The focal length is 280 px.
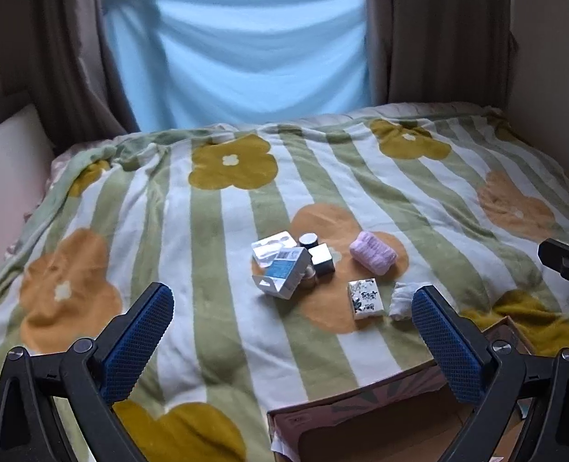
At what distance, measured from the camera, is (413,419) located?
0.927ft

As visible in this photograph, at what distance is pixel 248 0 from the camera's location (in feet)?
2.69

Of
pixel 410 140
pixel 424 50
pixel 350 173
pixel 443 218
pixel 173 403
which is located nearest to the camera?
pixel 173 403

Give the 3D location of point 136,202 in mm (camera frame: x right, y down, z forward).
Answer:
(-344, -60, 597)

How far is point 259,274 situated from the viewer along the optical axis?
502 mm

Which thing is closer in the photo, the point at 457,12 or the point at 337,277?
the point at 337,277

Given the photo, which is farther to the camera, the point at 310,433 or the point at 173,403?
the point at 173,403

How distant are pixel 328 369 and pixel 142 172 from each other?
63.7 cm

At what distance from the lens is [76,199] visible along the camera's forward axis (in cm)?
55.2

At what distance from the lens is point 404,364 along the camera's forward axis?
0.36 metres

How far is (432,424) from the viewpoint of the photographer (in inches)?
10.60

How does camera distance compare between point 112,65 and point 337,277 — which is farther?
point 112,65

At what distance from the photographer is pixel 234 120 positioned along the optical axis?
45.41 inches

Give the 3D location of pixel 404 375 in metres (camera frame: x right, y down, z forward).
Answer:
(0.128, 0.161, 0.262)

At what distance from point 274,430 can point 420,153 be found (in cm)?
77.2

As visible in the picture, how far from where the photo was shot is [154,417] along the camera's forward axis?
1.041 feet

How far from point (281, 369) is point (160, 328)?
0.32m

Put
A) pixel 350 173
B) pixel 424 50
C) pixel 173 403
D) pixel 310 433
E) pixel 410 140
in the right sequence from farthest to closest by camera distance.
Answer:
pixel 424 50 → pixel 410 140 → pixel 350 173 → pixel 173 403 → pixel 310 433

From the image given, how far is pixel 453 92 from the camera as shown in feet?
3.32

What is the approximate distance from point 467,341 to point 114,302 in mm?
556

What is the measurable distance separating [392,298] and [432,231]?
0.630 ft

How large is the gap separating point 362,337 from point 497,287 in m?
0.26

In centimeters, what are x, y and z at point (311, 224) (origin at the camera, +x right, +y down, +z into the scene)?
(5.5, -1.4, 58.1)
